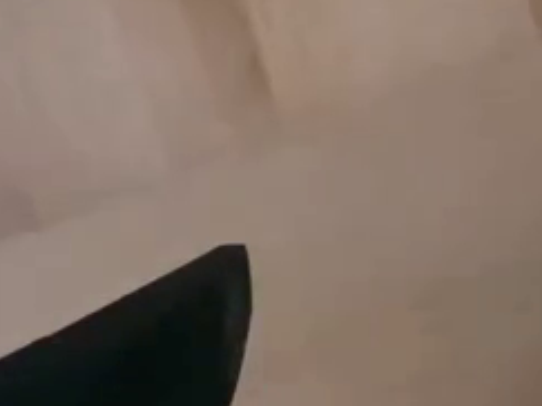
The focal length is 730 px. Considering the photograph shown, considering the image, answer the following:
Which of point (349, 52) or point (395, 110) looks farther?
point (349, 52)

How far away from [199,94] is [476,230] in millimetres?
119

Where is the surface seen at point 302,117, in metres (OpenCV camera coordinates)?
(0.013, -0.033, 0.281)

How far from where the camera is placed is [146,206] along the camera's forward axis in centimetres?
23.8

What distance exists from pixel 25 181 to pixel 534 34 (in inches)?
7.90

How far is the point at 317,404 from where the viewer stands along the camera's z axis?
228 millimetres

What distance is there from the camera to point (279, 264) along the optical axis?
23.3 cm

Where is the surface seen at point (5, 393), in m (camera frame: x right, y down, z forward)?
(-0.022, 0.016, 0.071)

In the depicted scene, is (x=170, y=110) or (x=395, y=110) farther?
(x=170, y=110)

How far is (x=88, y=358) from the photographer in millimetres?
76

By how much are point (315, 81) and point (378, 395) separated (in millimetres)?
121

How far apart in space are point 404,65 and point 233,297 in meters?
0.20

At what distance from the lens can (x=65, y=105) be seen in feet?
0.95

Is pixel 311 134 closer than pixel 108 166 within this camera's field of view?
Yes

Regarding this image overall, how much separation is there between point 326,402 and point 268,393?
1.8cm

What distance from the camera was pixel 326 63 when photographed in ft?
0.92

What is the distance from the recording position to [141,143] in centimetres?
28.5

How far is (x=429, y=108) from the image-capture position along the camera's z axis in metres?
0.23

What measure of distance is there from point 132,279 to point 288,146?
62 millimetres

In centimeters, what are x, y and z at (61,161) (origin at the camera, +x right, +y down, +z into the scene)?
(-7.4, -1.6, 28.7)

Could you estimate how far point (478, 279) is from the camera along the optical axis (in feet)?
0.74
